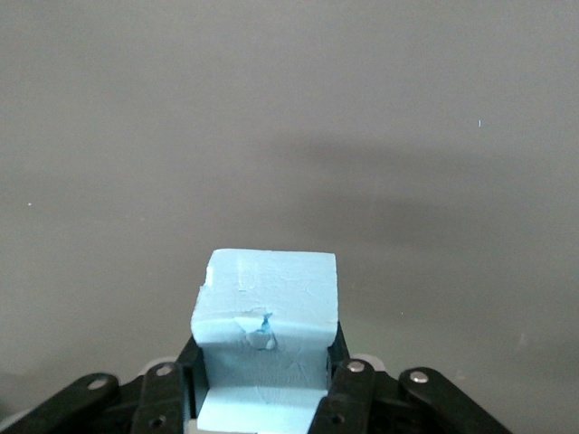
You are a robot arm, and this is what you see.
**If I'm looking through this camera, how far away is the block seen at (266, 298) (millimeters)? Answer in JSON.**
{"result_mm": 135}

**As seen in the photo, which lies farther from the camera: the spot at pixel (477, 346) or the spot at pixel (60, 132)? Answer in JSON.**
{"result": "spot at pixel (477, 346)"}

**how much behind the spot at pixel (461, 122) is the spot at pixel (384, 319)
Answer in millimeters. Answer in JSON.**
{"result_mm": 166}

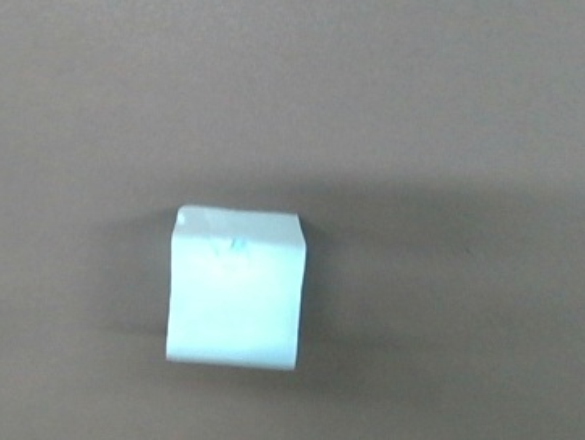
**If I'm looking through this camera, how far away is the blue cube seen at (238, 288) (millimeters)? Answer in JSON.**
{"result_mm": 268}

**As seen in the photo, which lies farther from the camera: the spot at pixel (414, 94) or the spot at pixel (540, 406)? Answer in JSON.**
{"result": "spot at pixel (540, 406)"}

